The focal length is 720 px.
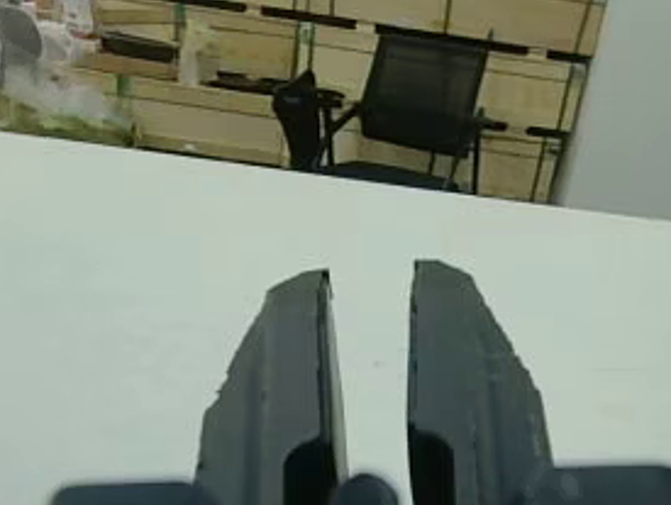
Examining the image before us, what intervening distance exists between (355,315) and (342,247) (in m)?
0.122

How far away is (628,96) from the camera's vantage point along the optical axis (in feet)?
7.884

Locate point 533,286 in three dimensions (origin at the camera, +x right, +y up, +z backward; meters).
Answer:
(0.125, -0.022, -0.452)

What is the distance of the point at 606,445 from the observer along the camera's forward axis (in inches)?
10.59

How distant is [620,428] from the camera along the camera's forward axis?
282 mm

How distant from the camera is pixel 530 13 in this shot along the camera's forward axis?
8.570 ft

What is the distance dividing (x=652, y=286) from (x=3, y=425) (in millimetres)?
408

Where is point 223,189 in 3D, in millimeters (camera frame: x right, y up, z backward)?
(-90, 50, -599)

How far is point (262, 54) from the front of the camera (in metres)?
2.835

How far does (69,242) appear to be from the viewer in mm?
424

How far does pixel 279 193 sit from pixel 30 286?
28.2 centimetres

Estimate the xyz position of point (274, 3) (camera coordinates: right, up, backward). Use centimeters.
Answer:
(-22.1, 91.7, -279.3)

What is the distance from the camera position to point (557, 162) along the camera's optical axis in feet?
8.844

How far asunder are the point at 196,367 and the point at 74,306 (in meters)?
0.080

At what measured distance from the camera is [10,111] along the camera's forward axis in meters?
2.452

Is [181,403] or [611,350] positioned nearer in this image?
[181,403]

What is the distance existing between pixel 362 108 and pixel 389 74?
142 mm

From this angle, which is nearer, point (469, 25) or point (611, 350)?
point (611, 350)

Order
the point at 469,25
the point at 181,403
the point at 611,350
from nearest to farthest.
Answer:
the point at 181,403, the point at 611,350, the point at 469,25

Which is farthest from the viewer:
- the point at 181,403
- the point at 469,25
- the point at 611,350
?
the point at 469,25

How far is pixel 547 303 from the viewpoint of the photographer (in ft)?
1.383

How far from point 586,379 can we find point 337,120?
7.134 ft
